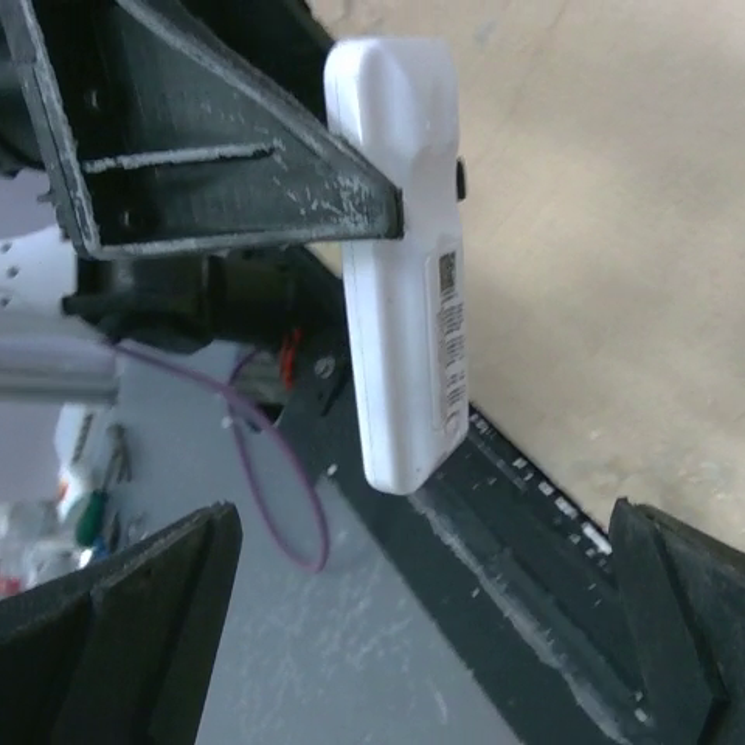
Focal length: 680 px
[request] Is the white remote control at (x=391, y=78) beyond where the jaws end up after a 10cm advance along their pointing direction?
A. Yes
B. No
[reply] B
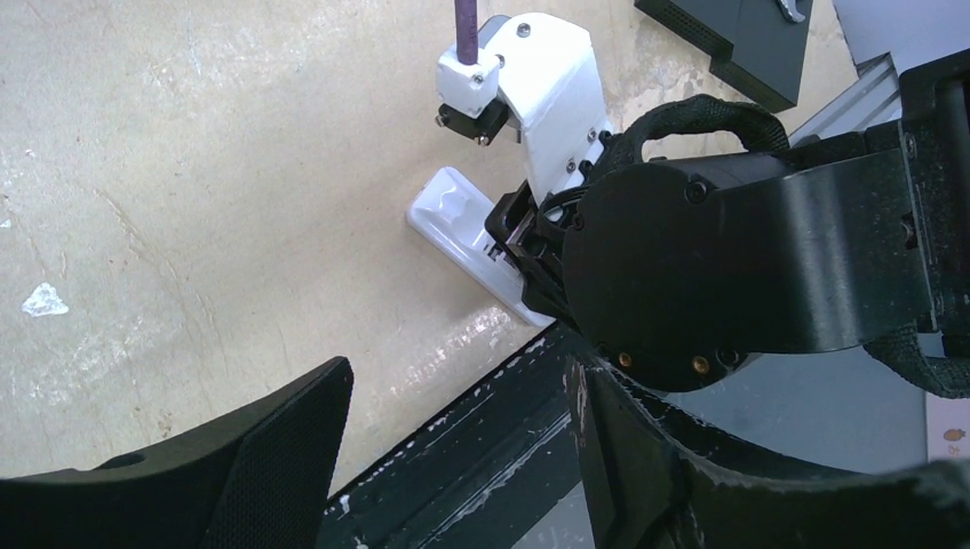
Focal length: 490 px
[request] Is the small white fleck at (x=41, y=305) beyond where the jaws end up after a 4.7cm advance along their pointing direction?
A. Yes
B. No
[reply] A
